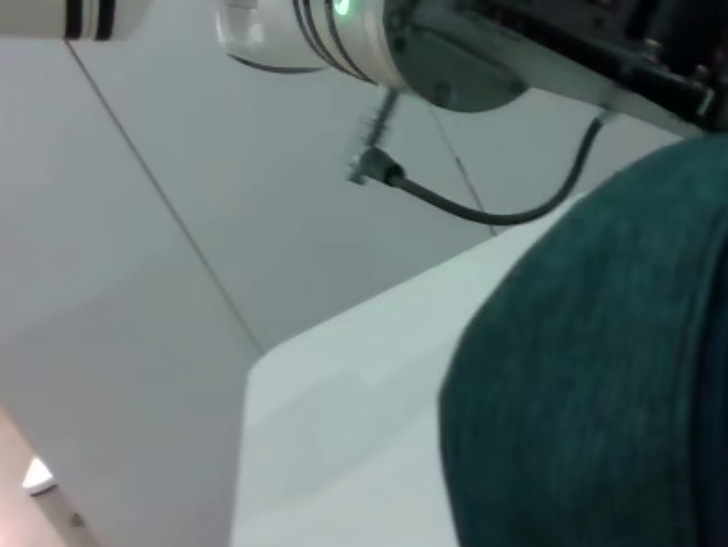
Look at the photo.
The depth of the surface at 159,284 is 1.55 meters.
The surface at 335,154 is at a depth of 1.44 meters.
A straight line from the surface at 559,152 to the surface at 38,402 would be 0.81 meters long.
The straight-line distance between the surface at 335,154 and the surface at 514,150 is 0.23 meters.
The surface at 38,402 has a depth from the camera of 1.64 meters.
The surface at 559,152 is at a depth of 1.42 meters.
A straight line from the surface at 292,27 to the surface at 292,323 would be 1.21 meters long.
